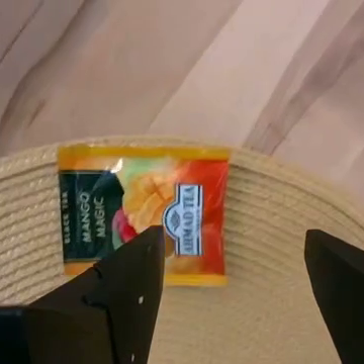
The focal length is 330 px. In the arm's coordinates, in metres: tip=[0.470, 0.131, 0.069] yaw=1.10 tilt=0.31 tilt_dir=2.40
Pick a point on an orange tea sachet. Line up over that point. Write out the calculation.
Orange tea sachet: pixel (144, 213)
Spot straight below the gripper: (223, 222)
Gap right in the picture ≈ -0.037 m
Gap up in the picture ≈ 0.004 m
Picture right, in the arm's axes = (cos(yaw), sin(yaw)) = (cos(1.10), sin(1.10)) = (0.454, 0.891)
Picture up, in the arm's axes = (-sin(yaw), cos(yaw)) = (-0.891, 0.454)
Move = gap right * picture right + gap up * picture up = -0.037 * (0.454, 0.891) + 0.004 * (-0.891, 0.454) = (-0.020, -0.031) m
Target = tip + move = (0.470, 0.131) + (-0.020, -0.031) = (0.450, 0.100) m
Distance to move = sqrt((-0.020)^2 + (-0.031)^2) = 0.037 m
Lined up to begin with (within 0.02 m)? 0.037 >= 0.02, so no
